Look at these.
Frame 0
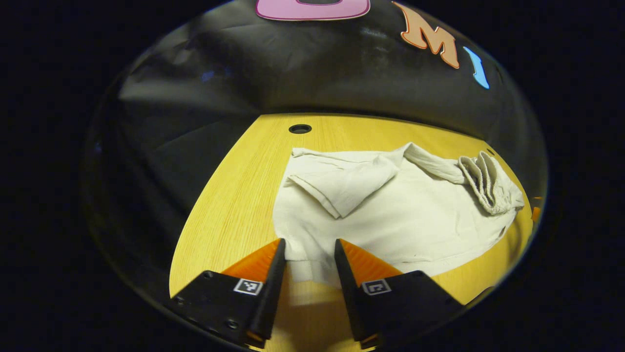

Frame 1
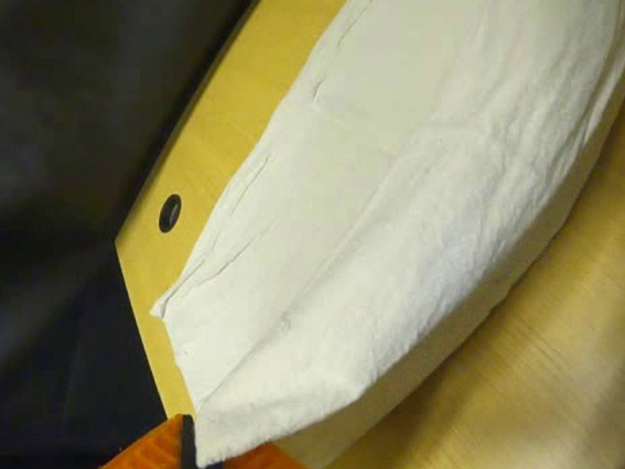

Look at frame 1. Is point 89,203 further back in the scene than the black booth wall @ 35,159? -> yes
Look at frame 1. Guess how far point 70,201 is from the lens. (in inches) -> around 20.4 inches
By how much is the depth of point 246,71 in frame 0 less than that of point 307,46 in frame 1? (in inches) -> 5.9 inches
